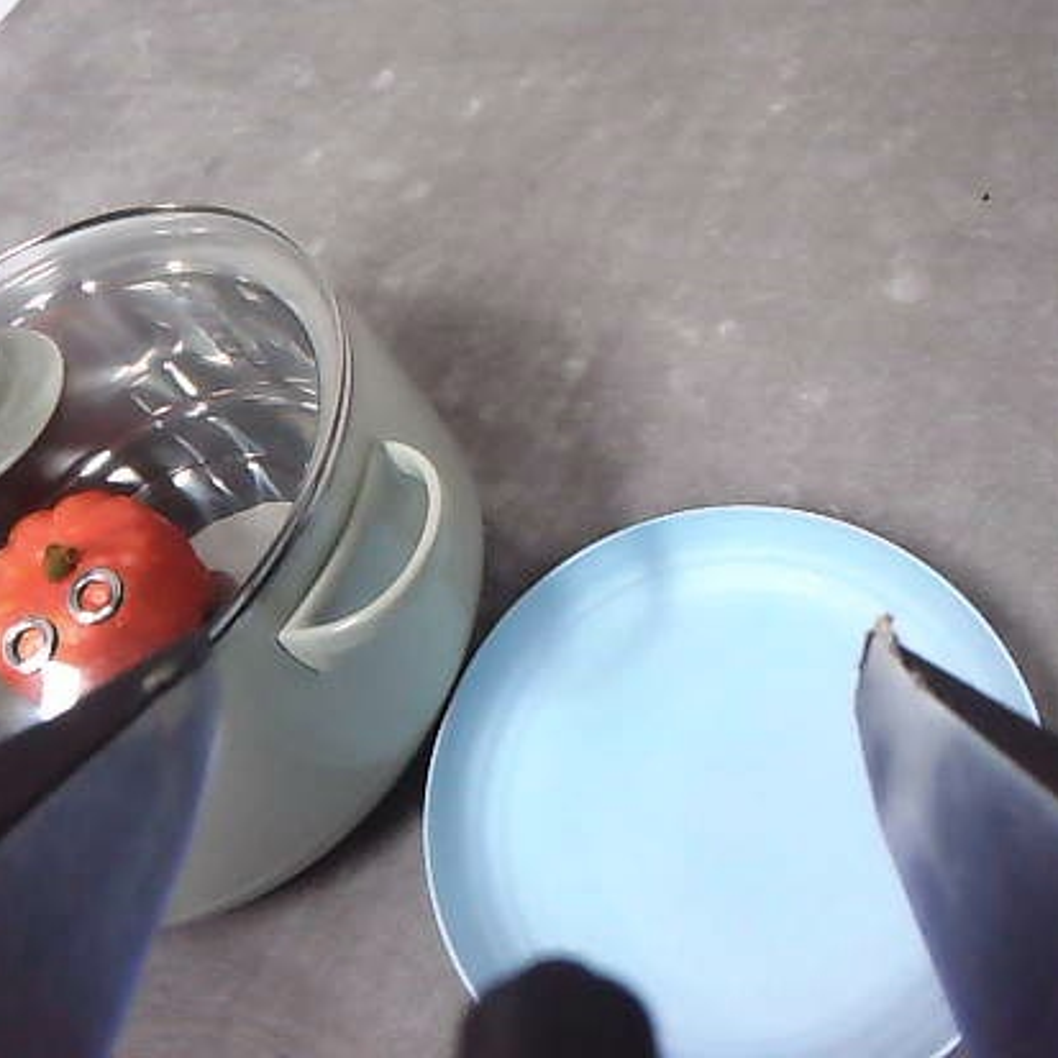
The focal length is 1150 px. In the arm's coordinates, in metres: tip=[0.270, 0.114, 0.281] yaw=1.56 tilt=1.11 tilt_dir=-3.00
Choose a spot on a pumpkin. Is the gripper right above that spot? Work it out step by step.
Pumpkin: pixel (93, 590)
Where the gripper would land: below the picture
Error right in the picture: about -0.194 m
Error up in the picture: about 0.139 m
Picture right, in the arm's axes = (cos(yaw), sin(yaw)) = (cos(1.56), sin(1.56)) = (0.011, 1.000)
Picture up, in the arm's axes = (-sin(yaw), cos(yaw)) = (-1.000, 0.011)
Move = error right * picture right + error up * picture up = -0.194 * (0.011, 1.000) + 0.139 * (-1.000, 0.011) = (-0.141, -0.192) m
Target = tip + move = (0.270, 0.114) + (-0.141, -0.192) = (0.129, -0.078) m
Distance to move = sqrt((-0.141)^2 + (-0.192)^2) = 0.238 m
Lined up (within 0.02 m)? 0.238 >= 0.02, so no
